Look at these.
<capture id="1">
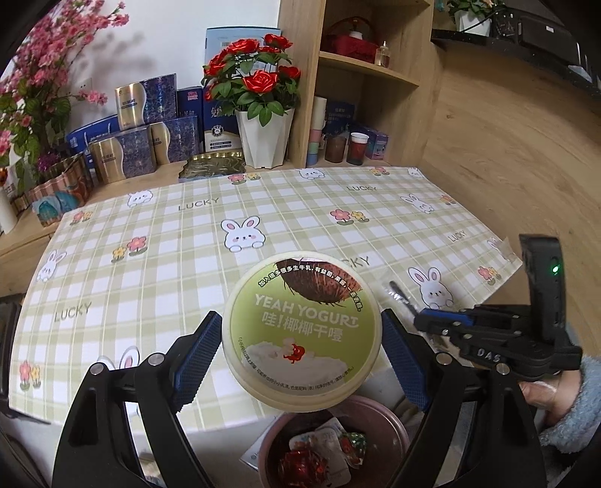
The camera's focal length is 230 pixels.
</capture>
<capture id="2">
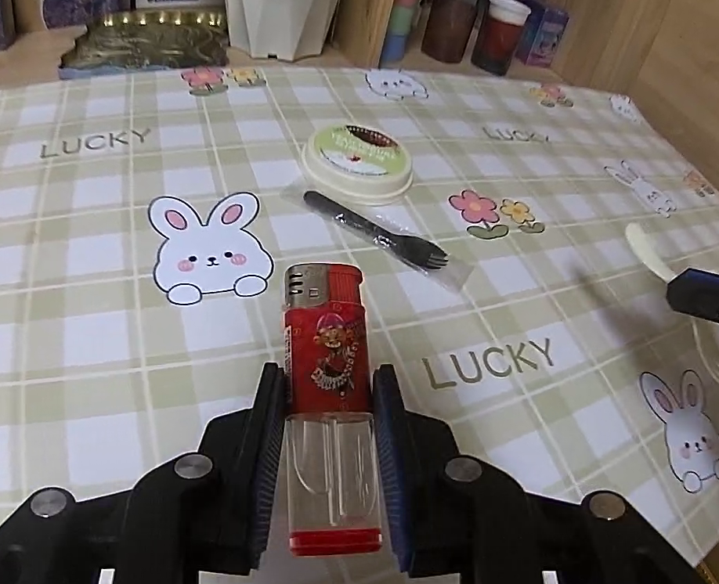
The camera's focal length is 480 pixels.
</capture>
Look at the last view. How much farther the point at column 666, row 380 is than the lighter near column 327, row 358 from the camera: 6.5 inches.
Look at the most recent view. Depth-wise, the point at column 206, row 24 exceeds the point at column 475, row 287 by 10.8 inches.
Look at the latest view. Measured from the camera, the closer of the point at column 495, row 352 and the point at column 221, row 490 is the point at column 221, row 490.
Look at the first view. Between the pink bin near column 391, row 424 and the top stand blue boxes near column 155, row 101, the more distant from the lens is the top stand blue boxes.
